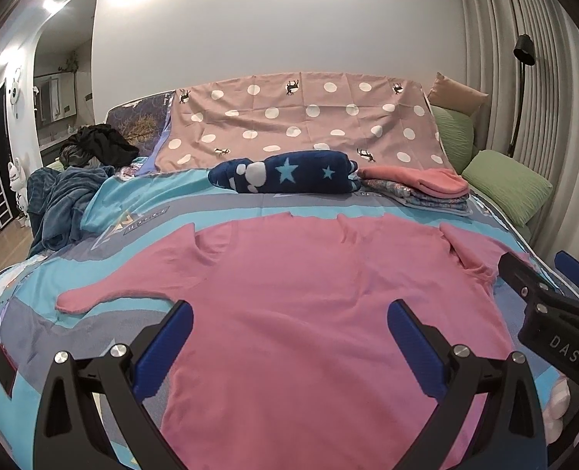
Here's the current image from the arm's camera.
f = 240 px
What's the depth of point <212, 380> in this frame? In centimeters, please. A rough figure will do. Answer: 17 centimeters.
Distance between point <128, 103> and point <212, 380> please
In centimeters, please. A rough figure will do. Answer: 157 centimeters.
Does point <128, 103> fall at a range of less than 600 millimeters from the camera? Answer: No.
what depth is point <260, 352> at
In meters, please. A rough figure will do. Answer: 0.20 meters.
